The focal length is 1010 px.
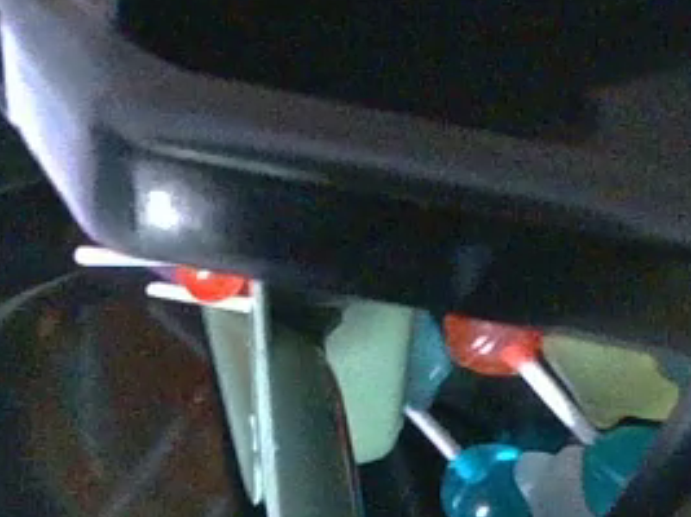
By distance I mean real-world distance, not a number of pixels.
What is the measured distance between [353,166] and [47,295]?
0.171 metres

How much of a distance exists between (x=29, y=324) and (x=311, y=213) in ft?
0.539

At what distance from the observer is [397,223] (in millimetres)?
57

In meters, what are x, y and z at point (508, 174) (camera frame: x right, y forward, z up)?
(0.009, 0.057, 0.005)

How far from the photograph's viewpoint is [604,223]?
0.056 m

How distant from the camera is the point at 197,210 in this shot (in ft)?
0.191

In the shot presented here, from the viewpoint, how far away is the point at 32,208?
0.229 metres

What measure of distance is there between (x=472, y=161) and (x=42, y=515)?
0.147 meters

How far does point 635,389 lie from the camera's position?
13.7 cm

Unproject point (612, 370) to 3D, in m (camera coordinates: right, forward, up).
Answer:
(0.037, 0.138, -0.016)

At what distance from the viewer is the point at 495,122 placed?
73mm

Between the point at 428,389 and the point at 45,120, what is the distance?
12.0 cm

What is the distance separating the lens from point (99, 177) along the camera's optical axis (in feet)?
0.190

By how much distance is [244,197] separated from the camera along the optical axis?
57mm

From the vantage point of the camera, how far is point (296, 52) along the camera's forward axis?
7.4 cm

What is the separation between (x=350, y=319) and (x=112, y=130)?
0.233 ft

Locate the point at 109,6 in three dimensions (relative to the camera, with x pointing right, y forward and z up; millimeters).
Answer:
(-15, 65, 16)
